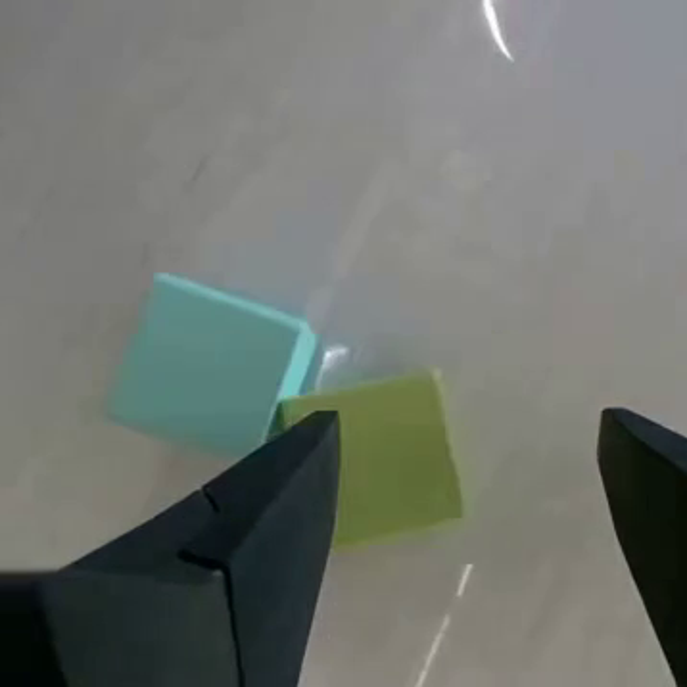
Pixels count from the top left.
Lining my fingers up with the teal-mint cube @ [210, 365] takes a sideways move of 5.2 cm left.
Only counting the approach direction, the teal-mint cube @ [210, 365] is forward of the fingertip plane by 1.4 cm.
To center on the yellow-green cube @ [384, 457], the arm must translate left.
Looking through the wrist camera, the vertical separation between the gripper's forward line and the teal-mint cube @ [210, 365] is 0.8 cm up.
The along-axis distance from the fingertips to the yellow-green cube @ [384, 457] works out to 1.5 cm.
